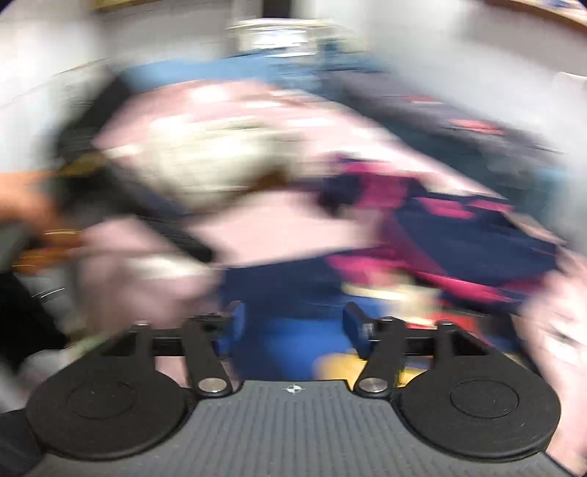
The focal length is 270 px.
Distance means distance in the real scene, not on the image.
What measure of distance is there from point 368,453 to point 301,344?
167mm

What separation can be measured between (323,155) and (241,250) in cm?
27.9

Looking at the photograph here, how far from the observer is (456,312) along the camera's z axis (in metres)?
0.224

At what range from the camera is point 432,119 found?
0.894m

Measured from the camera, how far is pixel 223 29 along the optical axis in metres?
1.367

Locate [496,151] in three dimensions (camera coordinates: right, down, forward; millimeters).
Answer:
(634, -293, 673)

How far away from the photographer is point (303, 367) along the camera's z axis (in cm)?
18.3

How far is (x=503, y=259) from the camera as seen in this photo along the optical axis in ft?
0.863

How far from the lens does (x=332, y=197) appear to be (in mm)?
367

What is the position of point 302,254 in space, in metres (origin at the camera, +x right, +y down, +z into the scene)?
(0.004, 0.012, 0.285)

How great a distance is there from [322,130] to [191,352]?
0.605 m

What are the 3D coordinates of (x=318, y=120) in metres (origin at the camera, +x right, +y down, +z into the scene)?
(0.052, -0.316, 0.658)

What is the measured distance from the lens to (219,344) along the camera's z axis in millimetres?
82

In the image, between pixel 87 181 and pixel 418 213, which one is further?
pixel 418 213

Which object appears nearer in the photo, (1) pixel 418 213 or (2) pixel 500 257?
(2) pixel 500 257

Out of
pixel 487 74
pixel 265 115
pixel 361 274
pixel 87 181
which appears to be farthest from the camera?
pixel 487 74

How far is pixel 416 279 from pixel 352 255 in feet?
0.235

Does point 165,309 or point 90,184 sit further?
point 165,309

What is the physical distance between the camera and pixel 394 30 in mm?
1674

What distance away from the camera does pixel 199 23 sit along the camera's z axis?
1268mm

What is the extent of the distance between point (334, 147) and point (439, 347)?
497mm

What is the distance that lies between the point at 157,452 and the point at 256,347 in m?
0.167

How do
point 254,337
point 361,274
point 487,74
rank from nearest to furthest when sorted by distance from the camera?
point 254,337
point 361,274
point 487,74
